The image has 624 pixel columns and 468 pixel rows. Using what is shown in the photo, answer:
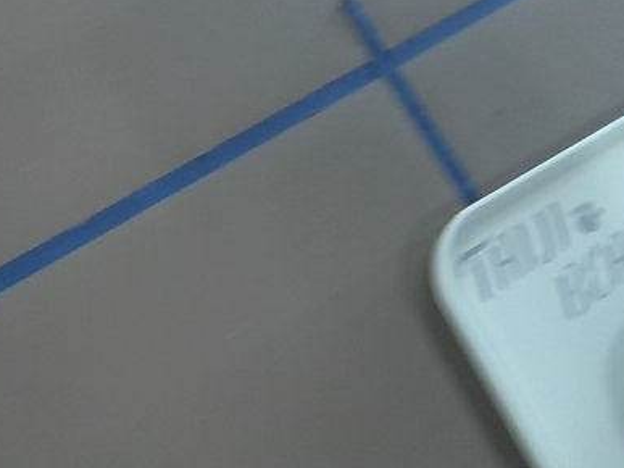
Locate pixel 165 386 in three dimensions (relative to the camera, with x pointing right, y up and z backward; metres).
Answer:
(-0.062, -0.065, -0.311)

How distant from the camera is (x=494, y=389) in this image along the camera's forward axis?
351 mm

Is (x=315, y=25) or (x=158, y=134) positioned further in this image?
(x=315, y=25)

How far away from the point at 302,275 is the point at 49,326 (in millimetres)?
113

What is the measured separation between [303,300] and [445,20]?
16.6cm

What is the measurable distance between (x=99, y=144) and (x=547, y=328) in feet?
0.738

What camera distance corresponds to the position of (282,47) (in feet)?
1.193

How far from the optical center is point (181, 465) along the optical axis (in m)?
0.306

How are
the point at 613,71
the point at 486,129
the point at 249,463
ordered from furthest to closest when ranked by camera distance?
the point at 613,71 > the point at 486,129 > the point at 249,463

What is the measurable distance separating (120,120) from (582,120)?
23.6 centimetres

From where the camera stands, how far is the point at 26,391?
294 mm

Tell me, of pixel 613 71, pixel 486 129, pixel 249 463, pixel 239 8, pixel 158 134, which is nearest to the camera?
pixel 249 463

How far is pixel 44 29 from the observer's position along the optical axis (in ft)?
1.083

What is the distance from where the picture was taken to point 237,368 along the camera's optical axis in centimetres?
32.1

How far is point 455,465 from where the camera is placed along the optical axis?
339mm

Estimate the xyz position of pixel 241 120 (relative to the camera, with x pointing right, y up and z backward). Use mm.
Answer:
(-33, 52, -348)

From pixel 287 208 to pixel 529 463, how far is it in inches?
6.34

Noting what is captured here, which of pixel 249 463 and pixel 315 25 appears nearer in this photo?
pixel 249 463

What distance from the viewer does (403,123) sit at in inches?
14.70

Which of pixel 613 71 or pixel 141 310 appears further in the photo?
pixel 613 71

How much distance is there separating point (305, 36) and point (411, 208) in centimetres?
9.7

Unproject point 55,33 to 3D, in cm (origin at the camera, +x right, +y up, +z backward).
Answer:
(-11.4, 9.0, -33.1)

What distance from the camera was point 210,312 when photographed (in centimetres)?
32.3
